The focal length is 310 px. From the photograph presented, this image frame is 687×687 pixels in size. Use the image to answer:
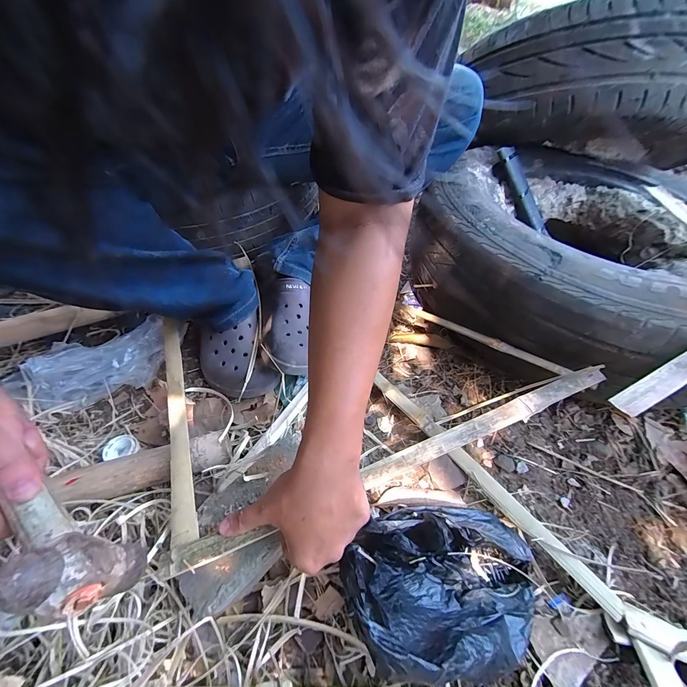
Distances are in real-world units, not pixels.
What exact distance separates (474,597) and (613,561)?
0.197 m

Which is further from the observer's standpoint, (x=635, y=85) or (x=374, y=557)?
(x=635, y=85)

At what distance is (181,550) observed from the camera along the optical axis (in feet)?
0.921

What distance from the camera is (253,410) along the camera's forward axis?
0.456 m

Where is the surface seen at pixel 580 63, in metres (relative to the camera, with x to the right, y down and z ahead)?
(0.382, -0.452, 0.493)

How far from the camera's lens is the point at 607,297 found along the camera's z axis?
1.161ft

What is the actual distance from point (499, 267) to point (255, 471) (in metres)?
0.392

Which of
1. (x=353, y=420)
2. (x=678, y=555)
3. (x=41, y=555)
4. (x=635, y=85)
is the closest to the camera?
(x=41, y=555)

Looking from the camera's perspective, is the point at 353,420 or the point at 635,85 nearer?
the point at 353,420

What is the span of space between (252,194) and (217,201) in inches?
2.46

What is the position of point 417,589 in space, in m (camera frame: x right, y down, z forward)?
(0.078, 0.260, 0.323)

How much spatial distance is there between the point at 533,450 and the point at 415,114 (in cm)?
45.1

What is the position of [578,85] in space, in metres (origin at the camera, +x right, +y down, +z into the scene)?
(0.386, -0.424, 0.503)

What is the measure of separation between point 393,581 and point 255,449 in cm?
22.3

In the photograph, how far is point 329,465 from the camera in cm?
24.1

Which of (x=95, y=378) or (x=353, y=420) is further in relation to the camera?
(x=95, y=378)

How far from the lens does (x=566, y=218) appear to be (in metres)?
0.659

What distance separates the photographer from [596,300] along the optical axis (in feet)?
1.165

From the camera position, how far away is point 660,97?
19.26 inches

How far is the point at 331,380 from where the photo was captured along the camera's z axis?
0.803 feet

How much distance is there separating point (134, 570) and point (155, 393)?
31.3cm

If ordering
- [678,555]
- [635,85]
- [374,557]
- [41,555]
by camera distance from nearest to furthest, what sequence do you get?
[41,555] → [374,557] → [678,555] → [635,85]

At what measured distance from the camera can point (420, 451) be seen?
32.1 cm
